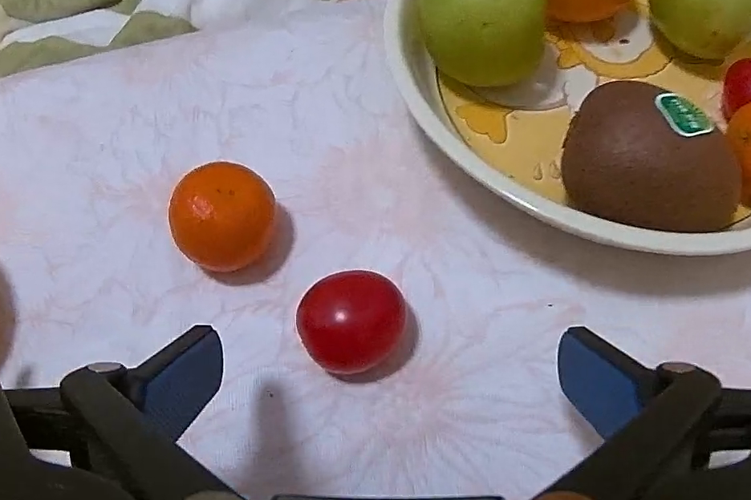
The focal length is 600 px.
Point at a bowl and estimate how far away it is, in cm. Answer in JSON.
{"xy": [618, 233], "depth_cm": 16.4}
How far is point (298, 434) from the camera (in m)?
0.173
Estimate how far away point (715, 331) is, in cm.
17.8
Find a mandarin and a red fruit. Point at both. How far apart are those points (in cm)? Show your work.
Mandarin: pixel (222, 217), depth: about 18.8 cm
Red fruit: pixel (352, 321), depth: about 17.0 cm
Offset across the image: about 5.2 cm
Depth offset = 18.8 - 17.0 = 1.8 cm
Distance = sqrt(offset across the image^2 + depth offset^2) = sqrt(5.2^2 + 1.8^2) = 5.5 cm
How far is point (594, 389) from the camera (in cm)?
11.7
